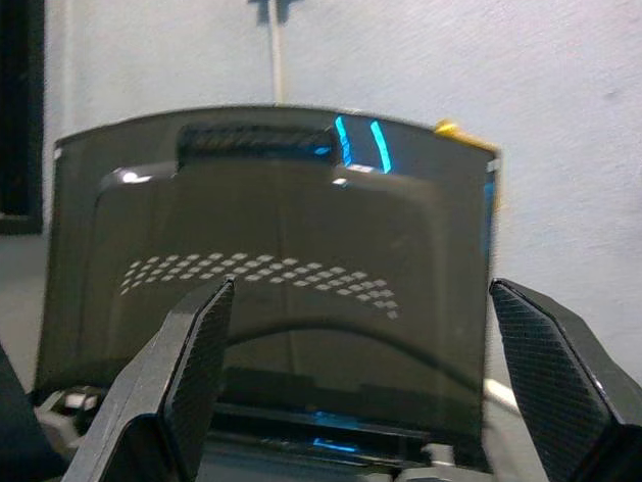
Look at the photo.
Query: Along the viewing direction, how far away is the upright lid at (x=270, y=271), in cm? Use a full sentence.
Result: The upright lid at (x=270, y=271) has a depth from the camera of 36.2cm.
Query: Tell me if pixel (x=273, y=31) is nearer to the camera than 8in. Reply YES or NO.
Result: NO.
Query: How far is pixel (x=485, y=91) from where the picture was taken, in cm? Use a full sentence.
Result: Relative to the camera, pixel (x=485, y=91) sits at a depth of 48.9cm.
